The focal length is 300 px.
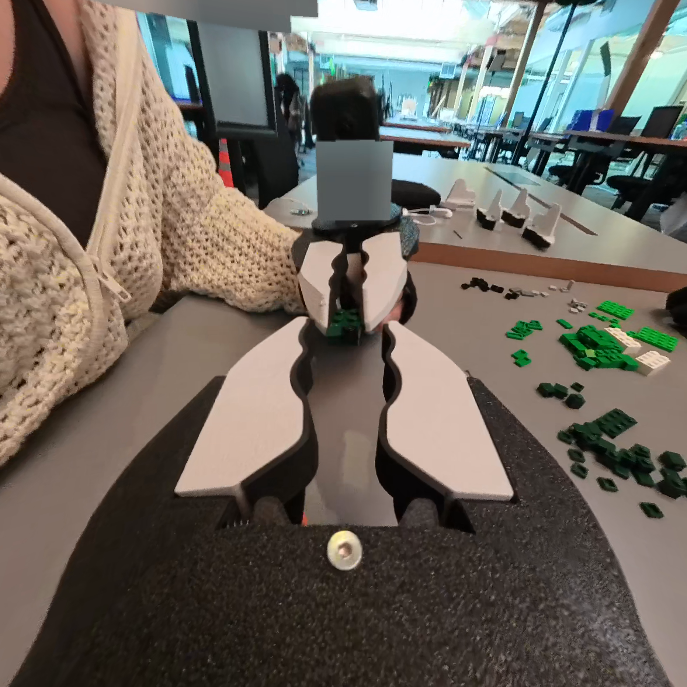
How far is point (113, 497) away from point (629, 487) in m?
0.271

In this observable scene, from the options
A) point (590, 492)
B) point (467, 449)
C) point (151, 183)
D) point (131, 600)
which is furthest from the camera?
point (151, 183)

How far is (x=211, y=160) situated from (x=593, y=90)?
6.393 metres

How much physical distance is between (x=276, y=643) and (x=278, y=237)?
32.1cm

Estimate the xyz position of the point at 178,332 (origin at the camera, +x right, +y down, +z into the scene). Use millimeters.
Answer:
(-156, -11, 285)

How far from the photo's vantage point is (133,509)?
2.32 inches

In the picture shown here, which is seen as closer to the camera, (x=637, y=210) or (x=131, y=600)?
(x=131, y=600)

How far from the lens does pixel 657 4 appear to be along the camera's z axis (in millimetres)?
3069

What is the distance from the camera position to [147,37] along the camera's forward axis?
3.912 meters

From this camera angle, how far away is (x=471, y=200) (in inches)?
23.53

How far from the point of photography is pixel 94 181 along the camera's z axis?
21.3 cm

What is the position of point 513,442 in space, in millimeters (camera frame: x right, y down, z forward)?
(42, 24, 72)

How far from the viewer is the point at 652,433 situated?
8.82 inches

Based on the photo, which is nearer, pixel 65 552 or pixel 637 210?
pixel 65 552

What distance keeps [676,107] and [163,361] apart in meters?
4.721

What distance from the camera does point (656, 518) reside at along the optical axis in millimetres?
173

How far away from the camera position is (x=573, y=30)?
473.5 cm

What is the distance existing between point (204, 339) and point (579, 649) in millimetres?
292

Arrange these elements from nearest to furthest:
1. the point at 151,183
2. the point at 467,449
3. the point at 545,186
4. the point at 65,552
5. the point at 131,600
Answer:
the point at 131,600
the point at 467,449
the point at 65,552
the point at 151,183
the point at 545,186

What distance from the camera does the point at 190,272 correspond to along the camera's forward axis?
33.8cm

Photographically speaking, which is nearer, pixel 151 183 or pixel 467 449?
pixel 467 449

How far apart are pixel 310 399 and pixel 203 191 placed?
0.882ft

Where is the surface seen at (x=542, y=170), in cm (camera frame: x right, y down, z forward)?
(262.8, -228.0, 386.9)
